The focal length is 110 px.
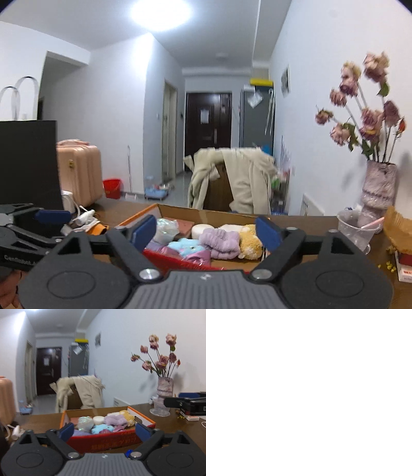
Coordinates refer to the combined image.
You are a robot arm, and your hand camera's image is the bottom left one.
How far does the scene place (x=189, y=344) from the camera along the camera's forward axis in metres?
0.55

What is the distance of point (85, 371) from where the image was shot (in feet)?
10.21

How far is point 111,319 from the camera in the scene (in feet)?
5.34

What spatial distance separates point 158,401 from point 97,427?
448 mm

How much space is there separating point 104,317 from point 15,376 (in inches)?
97.57

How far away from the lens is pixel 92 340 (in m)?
2.68

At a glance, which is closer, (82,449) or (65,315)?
(82,449)

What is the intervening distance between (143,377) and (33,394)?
4.08 m

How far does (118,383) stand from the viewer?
1594 mm

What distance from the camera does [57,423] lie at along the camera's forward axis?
0.48m

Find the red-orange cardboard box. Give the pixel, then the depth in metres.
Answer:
(106, 441), 0.298 metres

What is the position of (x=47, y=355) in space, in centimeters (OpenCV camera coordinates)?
(-240.3, -160.7, 398.0)

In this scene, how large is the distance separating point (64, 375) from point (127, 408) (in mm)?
4380

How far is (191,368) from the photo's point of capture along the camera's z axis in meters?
0.57

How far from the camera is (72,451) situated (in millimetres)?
61

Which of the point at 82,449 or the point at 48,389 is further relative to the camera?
the point at 48,389

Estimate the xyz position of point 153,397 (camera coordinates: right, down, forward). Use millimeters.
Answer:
(446, 42, 876)

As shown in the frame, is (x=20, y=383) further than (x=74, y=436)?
Yes
